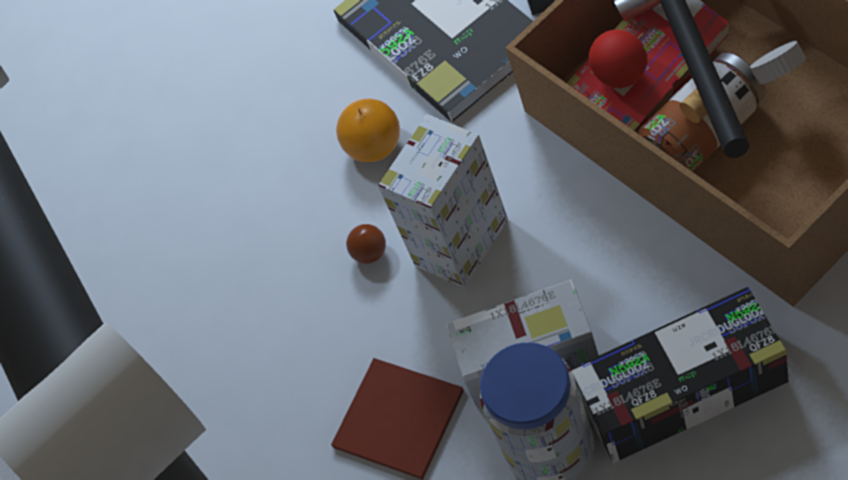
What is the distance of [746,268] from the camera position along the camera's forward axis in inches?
67.00

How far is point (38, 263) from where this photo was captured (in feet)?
3.940

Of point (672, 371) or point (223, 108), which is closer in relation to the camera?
point (672, 371)

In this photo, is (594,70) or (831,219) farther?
(594,70)

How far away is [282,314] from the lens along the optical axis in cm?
180.7

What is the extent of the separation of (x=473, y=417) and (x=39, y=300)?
628 millimetres

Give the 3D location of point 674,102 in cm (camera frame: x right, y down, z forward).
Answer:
(25.9, -14.2, 175.1)

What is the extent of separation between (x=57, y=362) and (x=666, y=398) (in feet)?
2.160

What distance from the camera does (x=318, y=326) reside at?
1.790 m

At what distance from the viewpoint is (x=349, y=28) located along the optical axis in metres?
1.970

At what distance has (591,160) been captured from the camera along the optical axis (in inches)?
71.61

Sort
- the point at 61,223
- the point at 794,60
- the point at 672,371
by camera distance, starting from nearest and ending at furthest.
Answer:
the point at 672,371, the point at 794,60, the point at 61,223

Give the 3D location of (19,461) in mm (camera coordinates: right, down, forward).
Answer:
(-258, 141, 1078)

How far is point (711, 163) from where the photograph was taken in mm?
1781

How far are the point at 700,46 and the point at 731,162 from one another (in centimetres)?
14.6

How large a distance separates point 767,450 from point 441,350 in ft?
1.138

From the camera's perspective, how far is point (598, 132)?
174.1 cm
